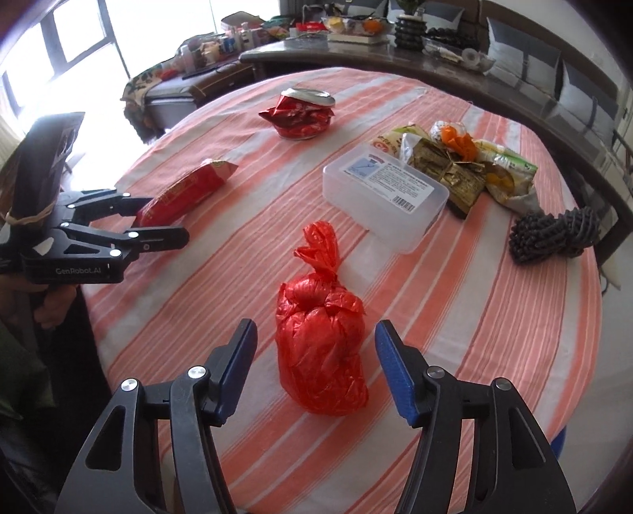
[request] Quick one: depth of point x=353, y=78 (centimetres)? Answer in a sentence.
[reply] Point x=353, y=78 sits 37.5 centimetres from the camera.
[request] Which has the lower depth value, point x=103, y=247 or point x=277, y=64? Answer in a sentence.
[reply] Depth-wise, of point x=103, y=247 and point x=277, y=64, the nearer is point x=103, y=247.
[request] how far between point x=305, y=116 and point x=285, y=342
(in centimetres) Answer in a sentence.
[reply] Taking depth into account, point x=305, y=116 and point x=285, y=342 are 25.1 centimetres apart.
